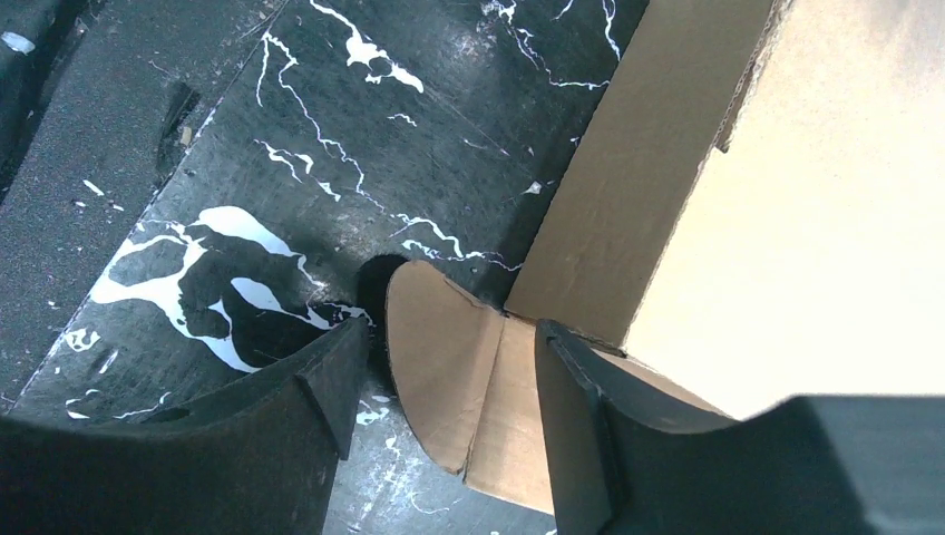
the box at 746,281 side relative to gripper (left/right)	right
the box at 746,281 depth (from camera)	13.6 cm
